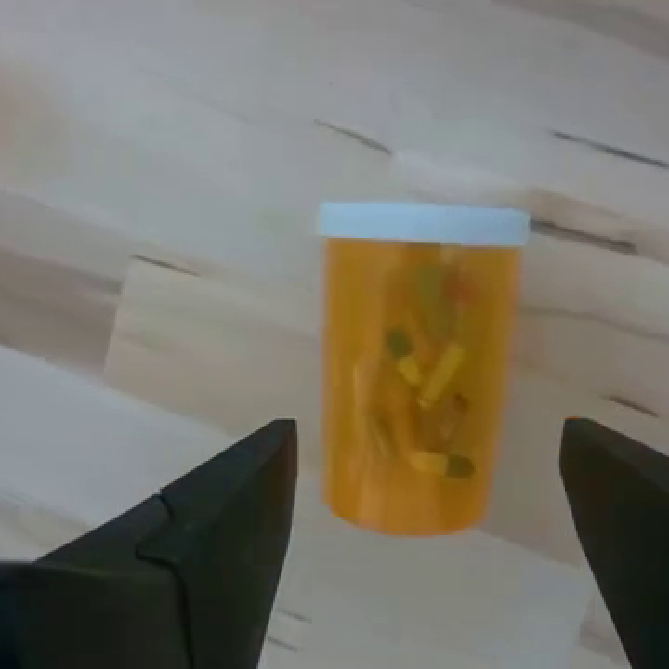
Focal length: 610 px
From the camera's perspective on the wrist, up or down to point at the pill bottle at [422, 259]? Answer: Needs to go up.
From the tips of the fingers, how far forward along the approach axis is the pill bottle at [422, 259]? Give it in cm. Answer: Roughly 1.8 cm.
